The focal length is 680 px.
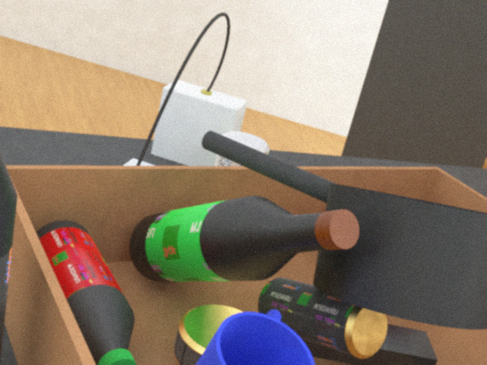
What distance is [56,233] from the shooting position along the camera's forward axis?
67.0 centimetres

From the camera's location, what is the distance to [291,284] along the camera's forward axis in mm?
677

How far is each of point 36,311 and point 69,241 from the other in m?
0.133

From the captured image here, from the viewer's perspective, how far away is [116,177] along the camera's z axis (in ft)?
2.364

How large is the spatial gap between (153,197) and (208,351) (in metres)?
0.303

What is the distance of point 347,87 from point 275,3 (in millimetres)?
577

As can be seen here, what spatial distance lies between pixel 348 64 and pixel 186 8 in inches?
35.98

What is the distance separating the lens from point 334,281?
0.584m

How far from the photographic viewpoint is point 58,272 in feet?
2.046

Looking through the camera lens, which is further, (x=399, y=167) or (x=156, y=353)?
(x=399, y=167)

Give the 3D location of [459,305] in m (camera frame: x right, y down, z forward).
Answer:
(0.174, 0.099, 0.548)

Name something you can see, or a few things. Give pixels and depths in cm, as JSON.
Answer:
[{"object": "bottle", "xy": [90, 291], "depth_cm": 59.3}]

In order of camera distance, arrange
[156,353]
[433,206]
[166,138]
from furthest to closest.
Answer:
[166,138] > [156,353] > [433,206]

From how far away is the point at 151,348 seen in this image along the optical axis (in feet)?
2.118

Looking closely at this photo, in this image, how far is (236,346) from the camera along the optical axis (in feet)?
1.729

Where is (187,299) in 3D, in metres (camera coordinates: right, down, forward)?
(-0.060, 0.126, 0.735)

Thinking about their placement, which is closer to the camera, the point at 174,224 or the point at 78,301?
the point at 78,301

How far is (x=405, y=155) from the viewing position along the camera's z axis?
7.281 ft
